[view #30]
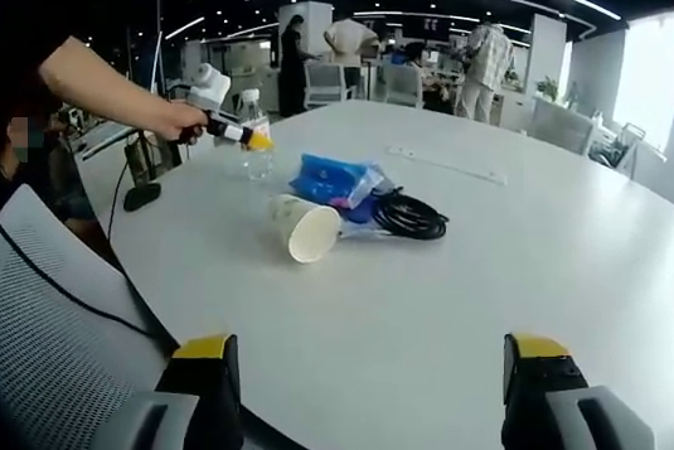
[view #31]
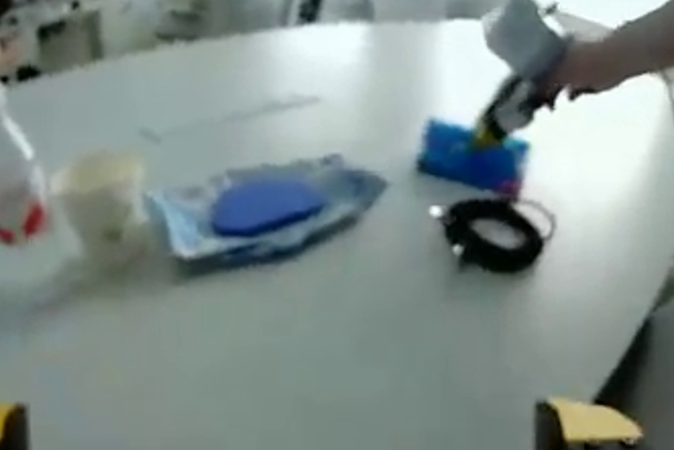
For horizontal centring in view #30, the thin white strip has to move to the left.
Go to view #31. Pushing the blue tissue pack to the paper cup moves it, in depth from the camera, closer
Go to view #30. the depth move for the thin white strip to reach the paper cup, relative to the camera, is closer
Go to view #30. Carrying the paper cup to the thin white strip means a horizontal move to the right in the frame.
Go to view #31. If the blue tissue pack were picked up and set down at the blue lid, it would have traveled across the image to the left.
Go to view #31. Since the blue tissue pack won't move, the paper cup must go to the right in the image to meet it.
